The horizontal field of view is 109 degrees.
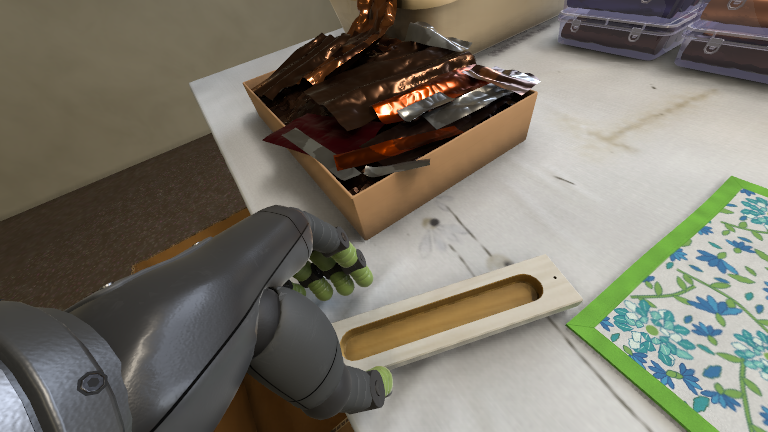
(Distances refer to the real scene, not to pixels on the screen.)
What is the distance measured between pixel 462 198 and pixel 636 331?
168 millimetres

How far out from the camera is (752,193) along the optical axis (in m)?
0.24

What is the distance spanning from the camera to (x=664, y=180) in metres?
0.27

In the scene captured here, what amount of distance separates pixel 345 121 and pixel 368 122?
0.03 metres

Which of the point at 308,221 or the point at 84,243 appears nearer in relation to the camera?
the point at 308,221

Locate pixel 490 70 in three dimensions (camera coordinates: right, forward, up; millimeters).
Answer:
(126, 329, 172)

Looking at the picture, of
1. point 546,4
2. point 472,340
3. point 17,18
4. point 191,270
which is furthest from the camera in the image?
point 17,18

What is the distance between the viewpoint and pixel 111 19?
1.58 m

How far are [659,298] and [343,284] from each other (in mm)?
226

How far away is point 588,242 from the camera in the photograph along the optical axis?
238mm

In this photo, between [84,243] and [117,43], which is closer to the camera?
[84,243]

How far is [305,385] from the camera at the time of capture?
95 millimetres

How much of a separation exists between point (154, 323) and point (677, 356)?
268 mm

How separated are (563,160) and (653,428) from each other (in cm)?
24.2

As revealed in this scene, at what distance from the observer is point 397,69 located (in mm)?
351

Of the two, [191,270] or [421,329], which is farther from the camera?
[421,329]

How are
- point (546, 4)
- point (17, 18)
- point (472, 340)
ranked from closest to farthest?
1. point (472, 340)
2. point (546, 4)
3. point (17, 18)

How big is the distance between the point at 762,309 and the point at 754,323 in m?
0.01

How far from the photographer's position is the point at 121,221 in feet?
5.23

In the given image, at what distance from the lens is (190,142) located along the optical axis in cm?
212.5

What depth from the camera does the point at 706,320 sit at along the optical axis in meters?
0.18

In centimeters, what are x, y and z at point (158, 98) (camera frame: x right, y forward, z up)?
(-153.3, 188.9, 79.9)

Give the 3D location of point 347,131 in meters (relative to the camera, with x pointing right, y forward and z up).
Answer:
(-0.040, 0.305, 0.093)
